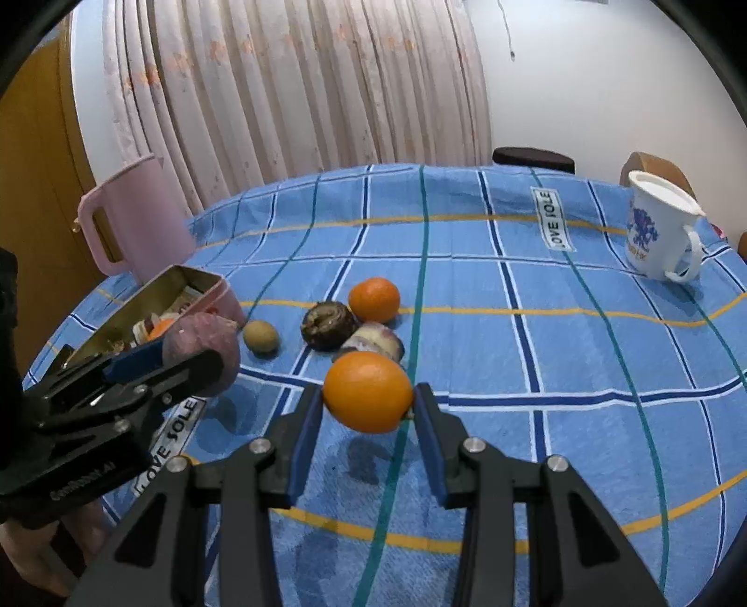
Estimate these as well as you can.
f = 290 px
Prompt: What's the grasp width for the orange at (367,391), in metres? Return JSON.
Response: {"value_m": 0.035}

Prompt: Checking: how far is the orange at (367,391) from my camera right now, in metres? Return JSON.
Response: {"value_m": 0.108}

Prompt: Find the distance between the cloth at (584,359) and the camera. [metres] Return JSON.
Response: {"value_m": 0.143}

